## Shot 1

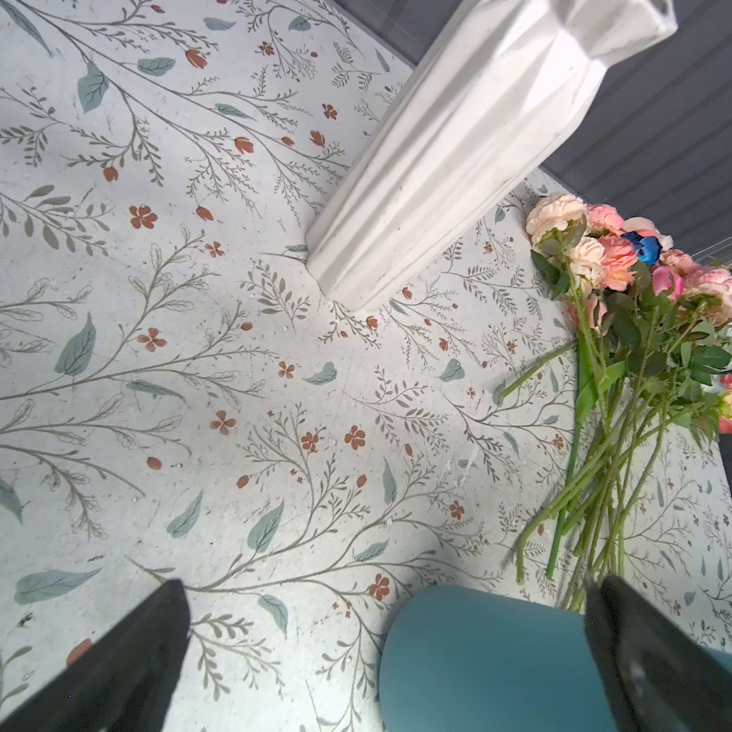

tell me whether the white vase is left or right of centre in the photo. right
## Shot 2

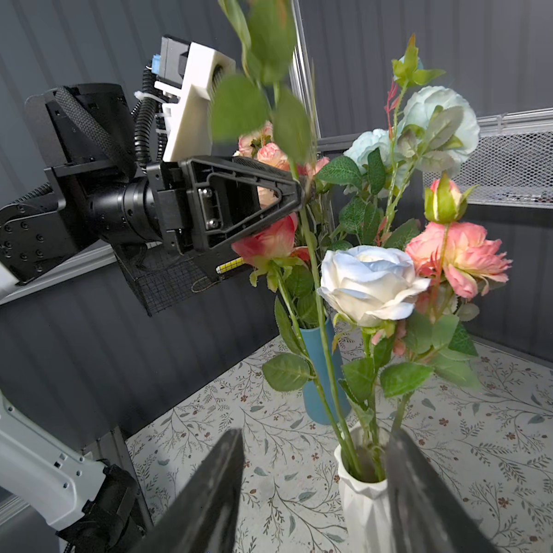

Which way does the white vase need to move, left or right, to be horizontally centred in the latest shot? left
